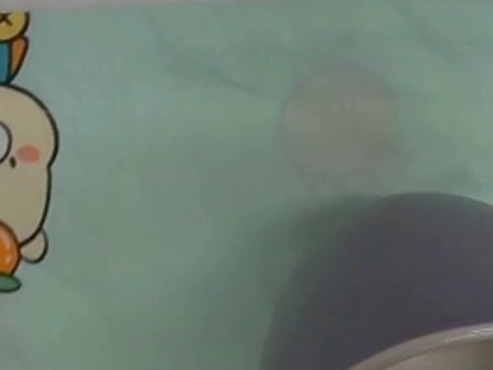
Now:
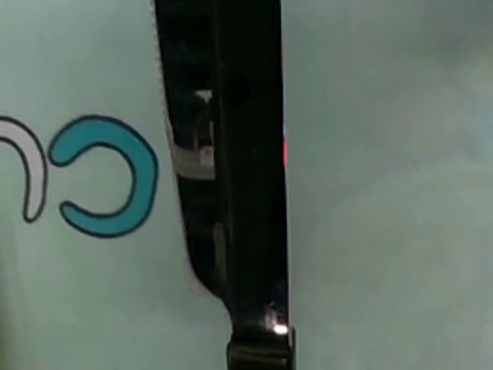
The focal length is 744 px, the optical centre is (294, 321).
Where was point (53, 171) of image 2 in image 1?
out of view
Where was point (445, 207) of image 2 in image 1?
out of view
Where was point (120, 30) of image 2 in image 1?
out of view
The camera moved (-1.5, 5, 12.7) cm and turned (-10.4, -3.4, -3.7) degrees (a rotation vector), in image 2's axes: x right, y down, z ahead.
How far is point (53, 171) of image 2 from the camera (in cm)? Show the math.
Match in image 1: out of view, so can't triangulate
Depth by eye ≈ 16.0 cm
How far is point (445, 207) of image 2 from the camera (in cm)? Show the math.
Match in image 1: out of view, so can't triangulate
Depth by eye ≈ 15.3 cm
